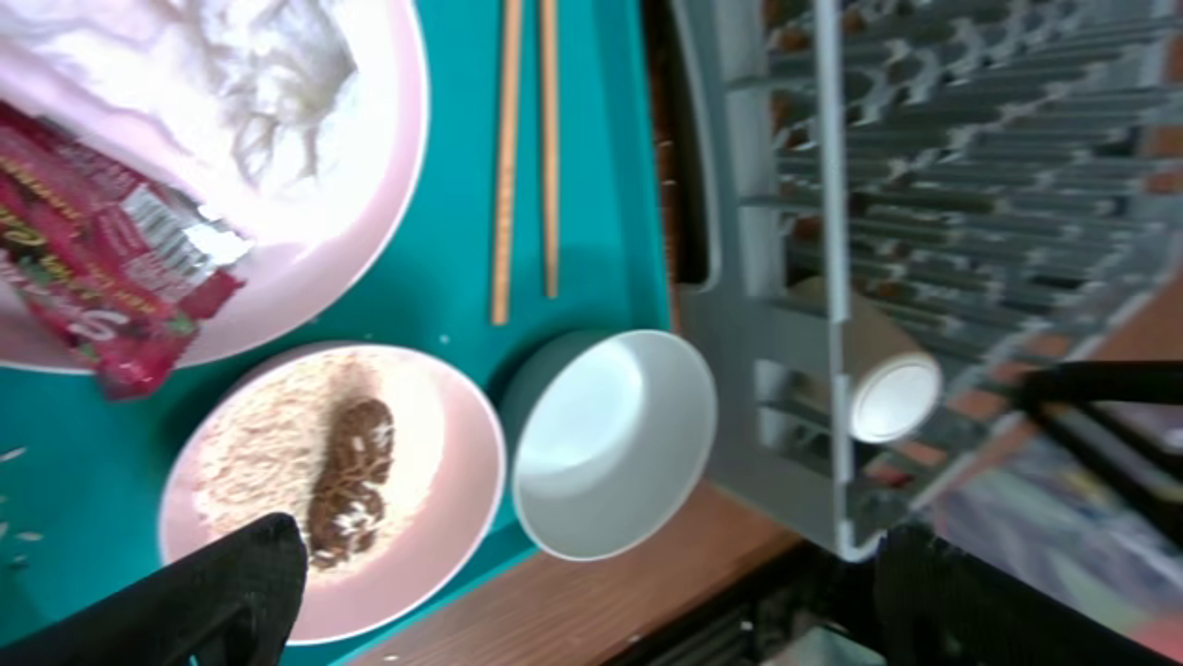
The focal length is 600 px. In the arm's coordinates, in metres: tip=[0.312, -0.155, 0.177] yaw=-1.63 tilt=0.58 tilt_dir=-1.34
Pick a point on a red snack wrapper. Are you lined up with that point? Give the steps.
Red snack wrapper: at (117, 259)
Where the gripper would land: (350, 301)
Gap right in the picture ≈ -0.070 m
Gap up in the picture ≈ 0.028 m
Picture right, in the arm's axes = (cos(yaw), sin(yaw)) = (cos(-1.63), sin(-1.63)) = (-0.059, -0.998)
Picture up, in the arm's axes = (-sin(yaw), cos(yaw)) = (0.998, -0.059)
Move = gap right * picture right + gap up * picture up = -0.070 * (-0.059, -0.998) + 0.028 * (0.998, -0.059) = (0.032, 0.068) m
Goal = tip + move = (0.312, -0.155) + (0.032, 0.068) = (0.344, -0.087) m
Length of the move = sqrt(0.032^2 + 0.068^2) = 0.075 m
Lined up (within 0.02 m)? 0.075 >= 0.02, so no
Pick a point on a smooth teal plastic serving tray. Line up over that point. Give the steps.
Smooth teal plastic serving tray: at (84, 481)
Where the gripper would land: (350, 301)
Gap right in the picture ≈ -0.097 m
Gap up in the picture ≈ -0.054 m
Picture right, in the arm's axes = (cos(yaw), sin(yaw)) = (cos(-1.63), sin(-1.63)) = (-0.059, -0.998)
Picture up, in the arm's axes = (-sin(yaw), cos(yaw)) = (0.998, -0.059)
Move = gap right * picture right + gap up * picture up = -0.097 * (-0.059, -0.998) + (-0.054) * (0.998, -0.059) = (-0.048, 0.100) m
Goal = tip + move = (0.312, -0.155) + (-0.048, 0.100) = (0.264, -0.055) m
Length of the move = sqrt((-0.048)^2 + 0.100^2) = 0.111 m
Lined up before moving (within 0.02 m)? 0.111 >= 0.02, so no
